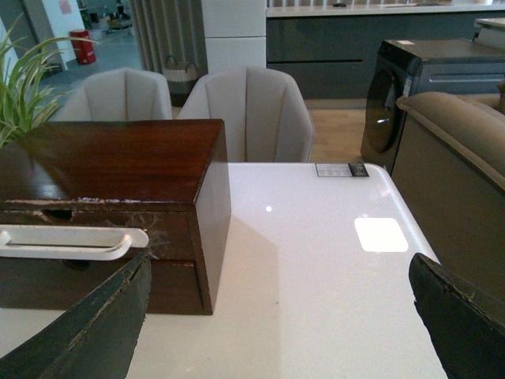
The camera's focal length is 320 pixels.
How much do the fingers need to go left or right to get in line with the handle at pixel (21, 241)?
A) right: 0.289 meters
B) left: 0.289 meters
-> B
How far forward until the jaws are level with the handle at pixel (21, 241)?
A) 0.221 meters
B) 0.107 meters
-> A
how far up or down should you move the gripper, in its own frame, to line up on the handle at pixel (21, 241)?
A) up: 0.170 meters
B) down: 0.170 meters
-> B
